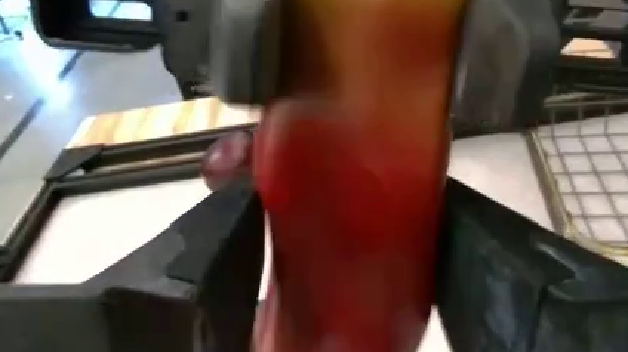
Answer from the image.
- In a straight line, how far is the toy pepper at (356, 132) from the fingertips? Tell me briefly.
- About 0.034 metres from the toy pepper at (356, 132).
